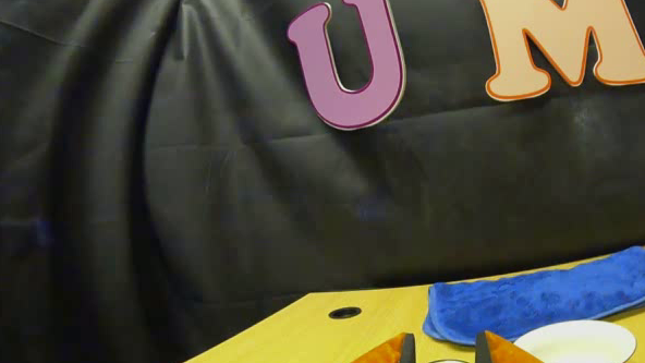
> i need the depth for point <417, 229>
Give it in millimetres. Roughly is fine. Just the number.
617
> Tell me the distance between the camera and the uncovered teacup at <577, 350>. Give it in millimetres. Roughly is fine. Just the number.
159
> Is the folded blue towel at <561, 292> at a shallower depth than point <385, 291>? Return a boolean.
True
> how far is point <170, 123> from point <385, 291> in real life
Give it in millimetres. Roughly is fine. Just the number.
555
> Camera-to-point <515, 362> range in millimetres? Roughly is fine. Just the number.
95
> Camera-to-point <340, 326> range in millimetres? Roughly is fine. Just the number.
454
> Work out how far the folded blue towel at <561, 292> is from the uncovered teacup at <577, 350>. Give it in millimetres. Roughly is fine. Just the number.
179
